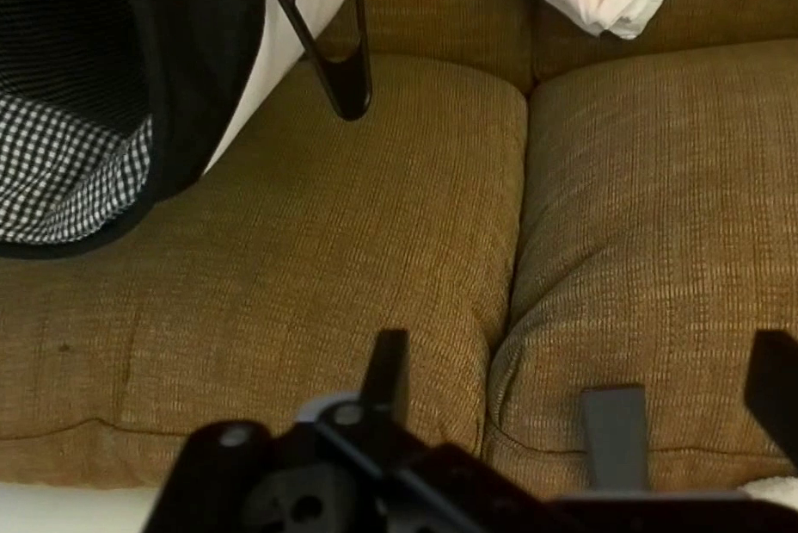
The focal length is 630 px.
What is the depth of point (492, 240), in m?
0.580
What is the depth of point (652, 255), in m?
0.514
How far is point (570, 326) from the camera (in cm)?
50.9
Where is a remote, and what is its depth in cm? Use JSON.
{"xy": [617, 430], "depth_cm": 48.1}
